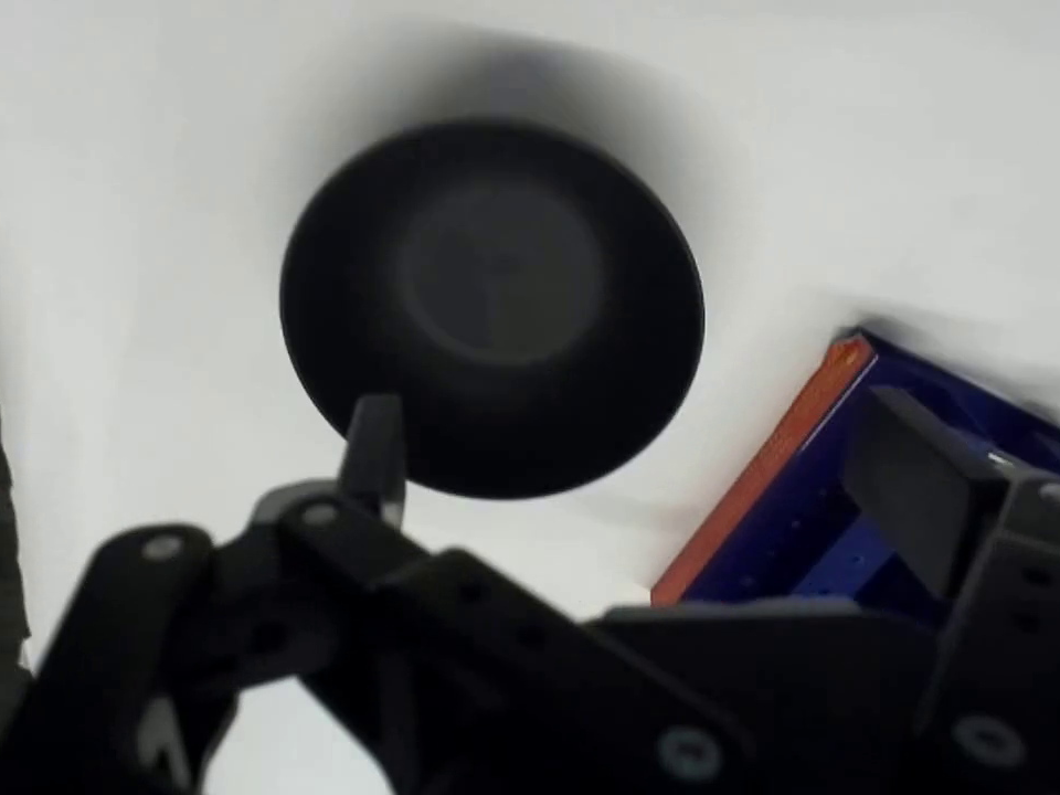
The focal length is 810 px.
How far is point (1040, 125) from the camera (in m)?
0.348
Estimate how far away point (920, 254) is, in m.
0.379
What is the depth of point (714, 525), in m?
0.446
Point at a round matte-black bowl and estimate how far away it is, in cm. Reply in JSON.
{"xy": [497, 277], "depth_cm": 39.0}
